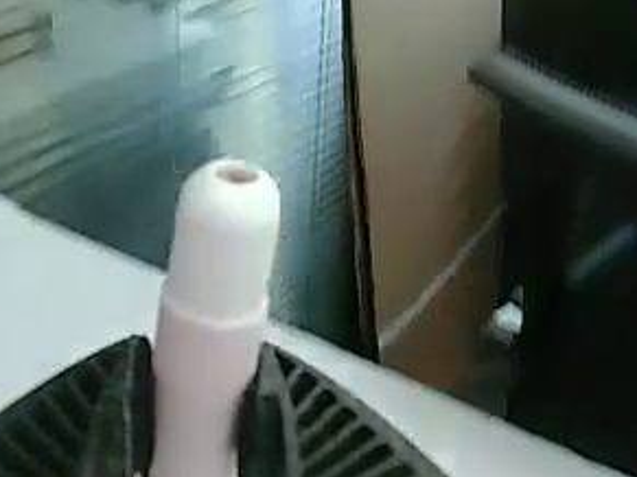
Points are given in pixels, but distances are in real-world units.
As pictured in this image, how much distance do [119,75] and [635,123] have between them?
0.603 meters

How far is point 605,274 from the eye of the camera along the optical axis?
729 millimetres

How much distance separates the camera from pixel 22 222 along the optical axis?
0.812 m

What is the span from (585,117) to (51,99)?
22.40 inches

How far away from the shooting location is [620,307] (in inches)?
29.27

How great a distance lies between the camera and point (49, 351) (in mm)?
666

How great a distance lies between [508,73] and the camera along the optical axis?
65.6 cm

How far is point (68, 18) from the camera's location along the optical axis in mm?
972

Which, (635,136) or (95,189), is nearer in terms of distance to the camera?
(635,136)

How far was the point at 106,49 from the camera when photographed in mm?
1028

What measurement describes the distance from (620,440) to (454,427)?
0.252 m

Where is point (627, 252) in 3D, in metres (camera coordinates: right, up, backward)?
(0.211, -0.009, -0.700)

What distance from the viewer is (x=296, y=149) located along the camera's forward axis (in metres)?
1.405

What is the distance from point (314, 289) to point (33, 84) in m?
0.711

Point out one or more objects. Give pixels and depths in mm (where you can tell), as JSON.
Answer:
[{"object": "cardboard sheet", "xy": [441, 99]}, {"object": "pale pen", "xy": [206, 340], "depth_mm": 128}]

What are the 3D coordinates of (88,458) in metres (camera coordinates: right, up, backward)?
(-0.025, -0.024, -0.107)

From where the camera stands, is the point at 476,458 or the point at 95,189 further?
the point at 95,189
